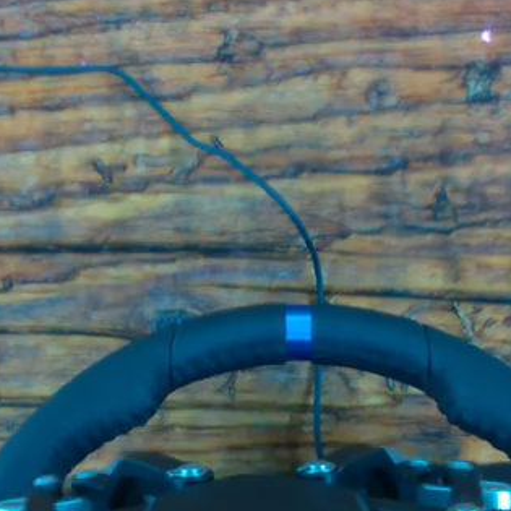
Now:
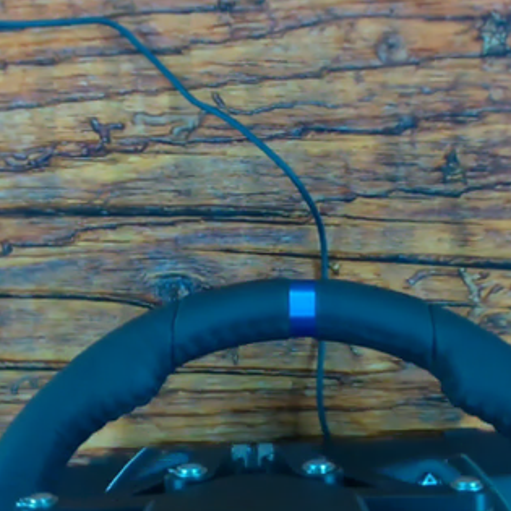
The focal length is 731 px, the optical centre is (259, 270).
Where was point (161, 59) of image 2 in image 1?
[163, 105]
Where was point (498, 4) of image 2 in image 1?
[482, 54]
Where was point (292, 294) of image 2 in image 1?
[289, 318]
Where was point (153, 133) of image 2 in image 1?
[154, 174]
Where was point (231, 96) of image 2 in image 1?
[229, 139]
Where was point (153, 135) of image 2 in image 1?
[154, 175]
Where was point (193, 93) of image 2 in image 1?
[193, 136]
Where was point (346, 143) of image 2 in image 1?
[340, 182]
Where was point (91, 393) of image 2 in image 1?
[89, 412]
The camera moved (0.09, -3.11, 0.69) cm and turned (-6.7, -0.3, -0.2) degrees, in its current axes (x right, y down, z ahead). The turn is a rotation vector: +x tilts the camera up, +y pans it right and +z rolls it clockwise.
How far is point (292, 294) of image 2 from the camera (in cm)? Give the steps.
In image 1: (289, 318)
Lens distortion: small
Without the rotation = (289, 318) rotated by (6.7, 0.3, 0.2) degrees = (293, 233)
Shift in y = 233 - 294 = -61 px
Pixels from centre = 233 - 270 = -37 px
Depth = (focal length * move down - pixels from centre * move ahead) / shift = (731 * (-3.11) - (-37) * 0.69) / (-61) = (-2273.41 - (-25.53)) / (-61) = -2247.88 / (-61) = 36.9 cm
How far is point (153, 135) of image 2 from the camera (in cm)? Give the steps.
In image 1: (154, 175)
Lens distortion: small
Without the rotation = (154, 175) rotated by (6.7, 0.3, 0.2) degrees = (156, 86)
Shift in y = 86 - 135 = -49 px
Pixels from centre = 86 - 270 = -184 px
Depth = (focal length * move down - pixels from centre * move ahead) / shift = (731 * (-3.11) - (-184) * 0.69) / (-49) = (-2273.41 - (-126.96)) / (-49) = -2146.45 / (-49) = 43.8 cm
